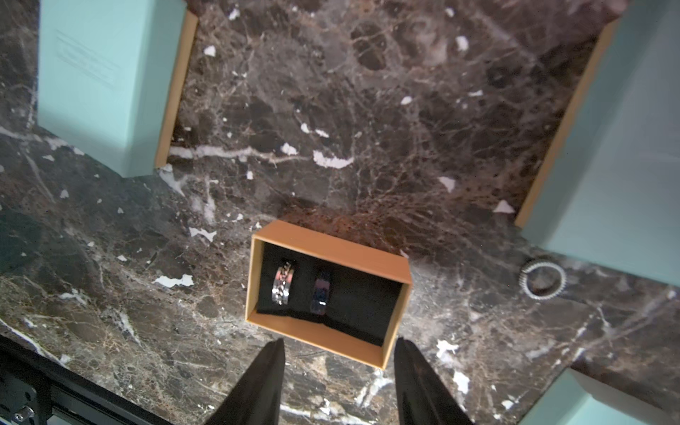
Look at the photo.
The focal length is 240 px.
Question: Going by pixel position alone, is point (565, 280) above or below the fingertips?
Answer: In the image, point (565, 280) is above the fingertips.

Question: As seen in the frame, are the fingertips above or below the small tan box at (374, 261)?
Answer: The fingertips appear below the small tan box at (374, 261) in the frame.

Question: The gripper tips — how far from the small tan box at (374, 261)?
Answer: The small tan box at (374, 261) is 1.6 inches away.

